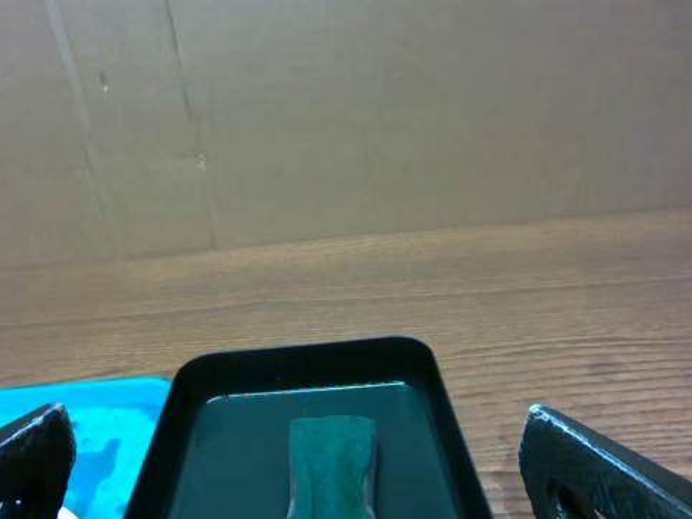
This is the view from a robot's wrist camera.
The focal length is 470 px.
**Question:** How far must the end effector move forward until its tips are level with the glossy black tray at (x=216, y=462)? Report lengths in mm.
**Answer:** About 155mm.

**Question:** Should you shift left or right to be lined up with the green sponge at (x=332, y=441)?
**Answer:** Right.

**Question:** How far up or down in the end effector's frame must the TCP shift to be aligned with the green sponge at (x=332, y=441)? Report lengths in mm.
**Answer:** Down: 149mm.

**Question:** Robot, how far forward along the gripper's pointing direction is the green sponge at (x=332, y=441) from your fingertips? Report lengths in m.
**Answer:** About 0.140m.

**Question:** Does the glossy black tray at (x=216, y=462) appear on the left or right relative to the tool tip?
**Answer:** Left.

